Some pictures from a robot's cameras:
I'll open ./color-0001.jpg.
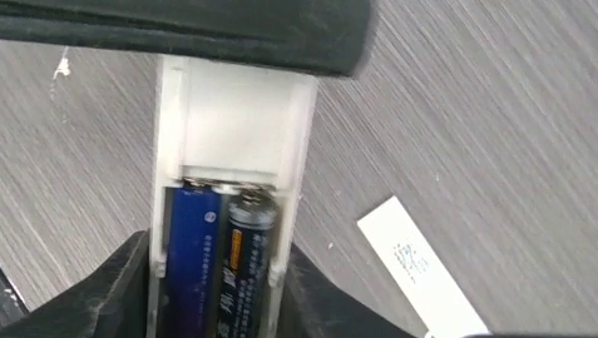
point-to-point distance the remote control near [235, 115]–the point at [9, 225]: 26.3 centimetres.
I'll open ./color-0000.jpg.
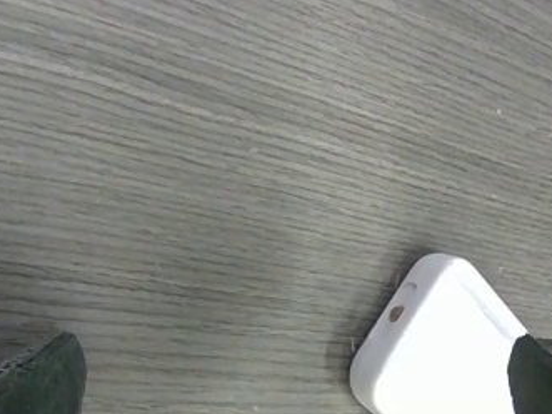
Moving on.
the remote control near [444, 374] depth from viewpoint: 18.9 centimetres.
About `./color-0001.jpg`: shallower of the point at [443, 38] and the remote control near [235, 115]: The remote control near [235, 115].
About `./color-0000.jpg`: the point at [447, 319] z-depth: 18.9 centimetres.
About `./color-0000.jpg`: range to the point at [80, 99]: 15.5 centimetres.
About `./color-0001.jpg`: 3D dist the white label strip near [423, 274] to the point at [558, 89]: 14.7 centimetres.
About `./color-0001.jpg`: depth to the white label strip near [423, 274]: 33.6 centimetres.
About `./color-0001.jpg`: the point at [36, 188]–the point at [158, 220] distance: 24.1 centimetres.
